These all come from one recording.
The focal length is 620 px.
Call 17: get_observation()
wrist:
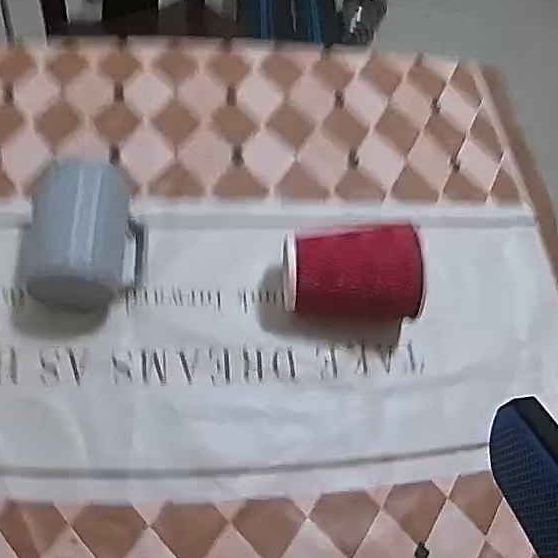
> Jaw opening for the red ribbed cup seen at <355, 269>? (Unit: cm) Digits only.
11
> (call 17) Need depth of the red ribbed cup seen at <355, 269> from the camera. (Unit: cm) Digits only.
48
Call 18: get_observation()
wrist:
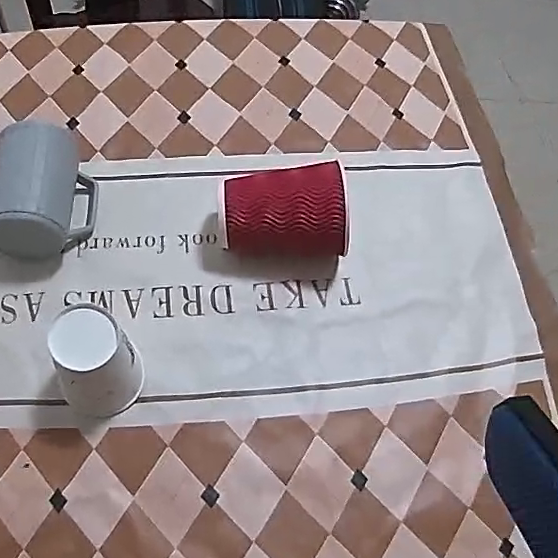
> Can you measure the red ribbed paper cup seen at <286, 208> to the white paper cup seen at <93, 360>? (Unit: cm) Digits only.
20
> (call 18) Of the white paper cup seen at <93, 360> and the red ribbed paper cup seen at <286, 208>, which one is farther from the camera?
red ribbed paper cup
